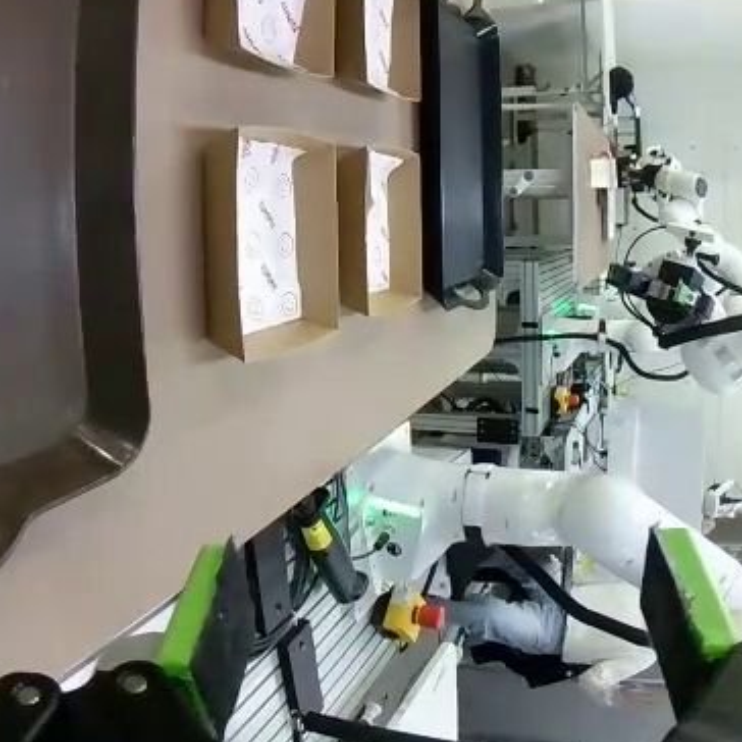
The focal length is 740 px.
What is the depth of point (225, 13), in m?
0.42
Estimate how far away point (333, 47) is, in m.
0.57
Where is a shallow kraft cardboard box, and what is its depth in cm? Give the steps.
Location: (314, 166)
Opposite edges: (271, 129), (271, 355)
Size in pixels = 355 - 129 = 226 px
Actual size ~ 15.7 cm
Depth = focal length * actual size / size in pixels = 740 * 15.7 / 226 = 51.4 cm
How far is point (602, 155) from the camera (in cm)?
269.4
